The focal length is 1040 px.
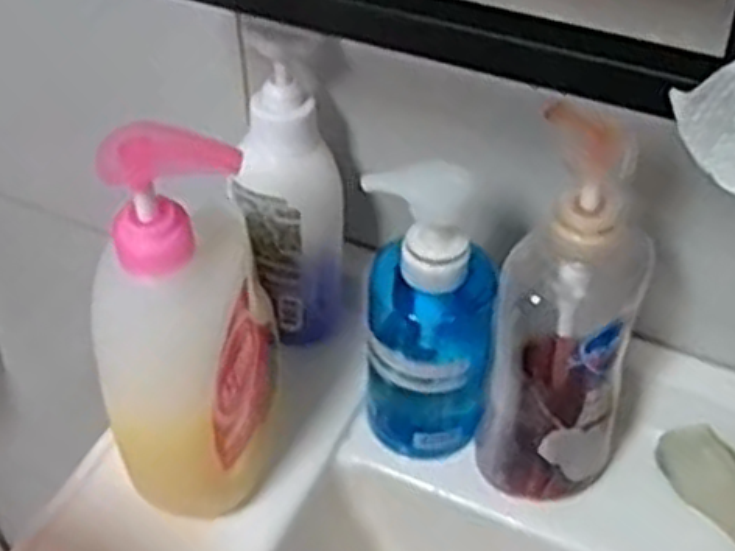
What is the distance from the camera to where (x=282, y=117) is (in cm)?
57.1

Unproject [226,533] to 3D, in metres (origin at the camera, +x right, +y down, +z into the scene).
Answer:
(-0.078, 0.142, 0.577)

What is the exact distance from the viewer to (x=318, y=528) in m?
0.618

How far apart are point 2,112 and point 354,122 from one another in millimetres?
399

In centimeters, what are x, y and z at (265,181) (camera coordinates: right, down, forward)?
(-5.8, -5.4, 58.7)

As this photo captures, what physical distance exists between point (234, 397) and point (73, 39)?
1.452 feet

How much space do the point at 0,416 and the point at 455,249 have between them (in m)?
0.684

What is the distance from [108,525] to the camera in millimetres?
572

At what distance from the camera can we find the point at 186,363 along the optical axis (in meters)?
0.493

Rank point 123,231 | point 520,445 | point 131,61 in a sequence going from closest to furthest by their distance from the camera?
point 123,231 → point 520,445 → point 131,61

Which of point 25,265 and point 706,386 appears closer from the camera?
point 706,386

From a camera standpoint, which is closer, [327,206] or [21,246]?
[327,206]

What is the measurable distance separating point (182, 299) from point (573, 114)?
7.70 inches

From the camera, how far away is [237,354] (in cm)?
51.8

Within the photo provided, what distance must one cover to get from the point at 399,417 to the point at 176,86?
0.433m

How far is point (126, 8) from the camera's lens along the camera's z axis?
849mm

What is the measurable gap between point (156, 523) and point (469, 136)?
28.6 centimetres

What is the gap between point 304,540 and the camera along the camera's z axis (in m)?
0.600

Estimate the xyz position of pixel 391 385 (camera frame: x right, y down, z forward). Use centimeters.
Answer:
(1.4, 6.3, 60.1)

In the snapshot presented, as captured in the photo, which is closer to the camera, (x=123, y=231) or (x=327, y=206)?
(x=123, y=231)

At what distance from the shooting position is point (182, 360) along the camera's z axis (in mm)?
492

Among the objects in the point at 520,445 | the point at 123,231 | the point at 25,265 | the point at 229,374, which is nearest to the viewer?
the point at 123,231

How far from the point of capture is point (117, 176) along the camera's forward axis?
1.387 feet
